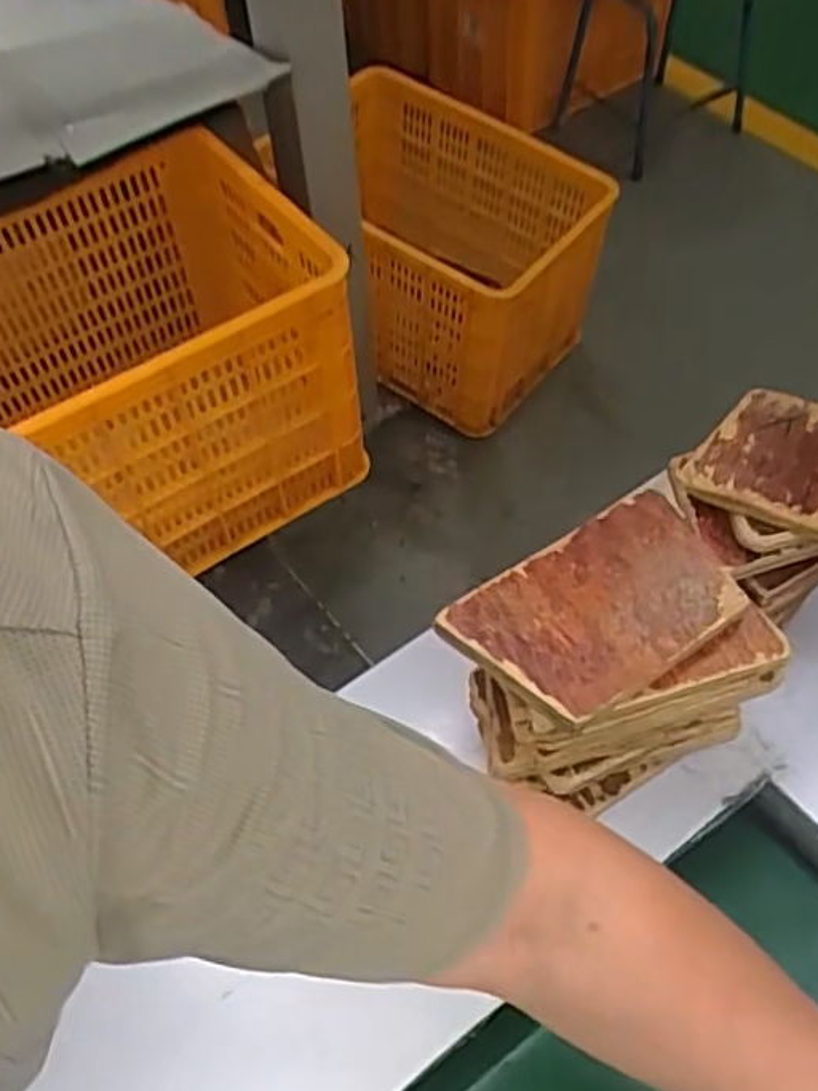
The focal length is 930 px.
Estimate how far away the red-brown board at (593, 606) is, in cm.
56.8
